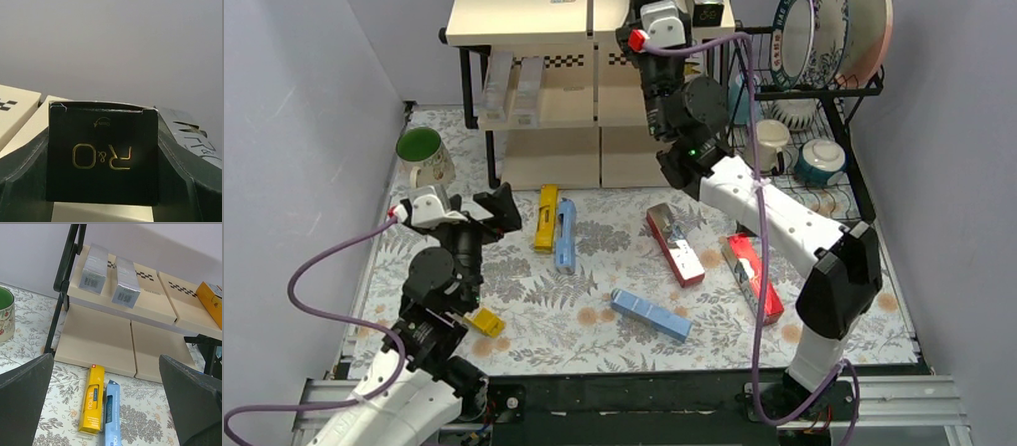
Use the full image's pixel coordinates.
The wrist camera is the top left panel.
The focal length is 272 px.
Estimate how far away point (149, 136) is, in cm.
11.2
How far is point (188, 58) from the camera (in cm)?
48.6
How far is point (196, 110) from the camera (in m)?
0.509
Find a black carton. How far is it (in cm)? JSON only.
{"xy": [101, 162], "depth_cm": 11.1}
